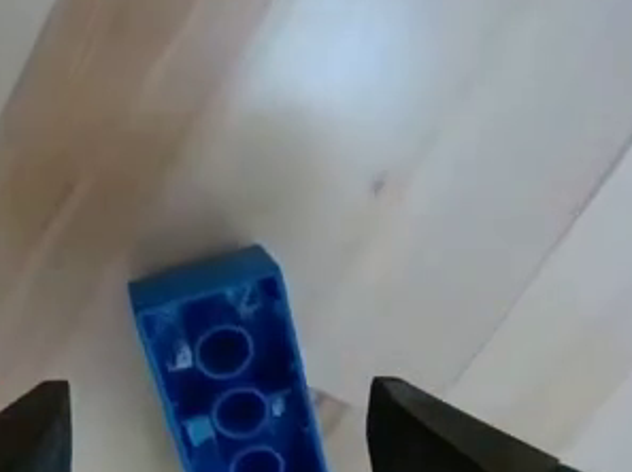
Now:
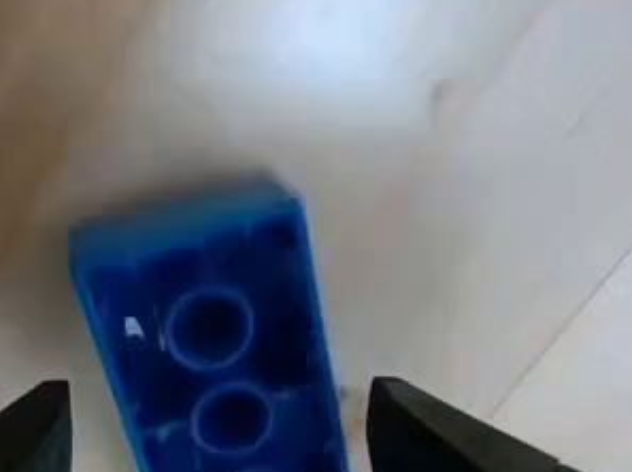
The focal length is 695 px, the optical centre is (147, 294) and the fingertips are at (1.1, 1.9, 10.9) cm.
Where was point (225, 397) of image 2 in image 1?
[235, 397]
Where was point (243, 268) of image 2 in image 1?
[244, 311]
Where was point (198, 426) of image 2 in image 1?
[218, 417]
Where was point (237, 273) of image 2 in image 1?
[240, 314]
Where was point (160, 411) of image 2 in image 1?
[191, 407]
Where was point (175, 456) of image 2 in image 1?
[202, 438]
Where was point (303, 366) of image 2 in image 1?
[286, 375]
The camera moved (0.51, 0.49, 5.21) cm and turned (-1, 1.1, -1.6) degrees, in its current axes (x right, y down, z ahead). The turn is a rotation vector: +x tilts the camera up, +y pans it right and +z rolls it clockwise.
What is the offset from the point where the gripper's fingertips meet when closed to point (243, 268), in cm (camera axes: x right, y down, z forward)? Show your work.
In image 1: (244, 311)
Lens distortion: small
With the camera's turn undone = (244, 311) rotated by (1, -1.1, 1.6) degrees = (230, 301)
Disparity in y = 301 − 268 = 33 px
Pixels from centre = 301 − 294 = 7 px
Depth = (focal length × move down − pixels from centre × move ahead) / disparity = (695 × 0.49 − 7 × 5.21) / 33 = (340.55 − 36.47) / 33 = 304.08 / 33 = 9.2 cm
Right of the camera = (x − centre x) × depth / focal length = (243 − 147) × 9.2 / 695 = 1.3 cm
Down from the camera = (y − centre y) × depth / focal length = (268 − 294) × 9.2 / 695 = -0.3 cm
From the fingertips = (right, down, depth) − fingertips = (1.3, -0.3, 9.2) − (1.1, 1.9, 10.9) = (0.2, -2.2, -1.7) cm
Would closing now pinch that exact spot? no
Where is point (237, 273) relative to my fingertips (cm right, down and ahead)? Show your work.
In image 1: (240, 314)
Lens distortion: small
With the camera's turn undone = (240, 314) rotated by (1, -1.1, 1.6) degrees = (226, 304)
Disparity in y = 304 − 273 = 31 px
Pixels from centre = 304 − 294 = 10 px
Depth = (focal length × move down − pixels from centre × move ahead) / disparity = (695 × 0.49 − 10 × 5.21) / 31 = (340.55 − 52.1) / 31 = 288.45 / 31 = 9.3 cm
Right of the camera = (x − centre x) × depth / focal length = (237 − 147) × 9.3 / 695 = 1.2 cm
Down from the camera = (y − centre y) × depth / focal length = (273 − 294) × 9.3 / 695 = -0.3 cm
From the fingertips = (right, down, depth) − fingertips = (1.2, -0.3, 9.3) − (1.1, 1.9, 10.9) = (0.1, -2.2, -1.6) cm
Would closing now pinch that exact spot? no
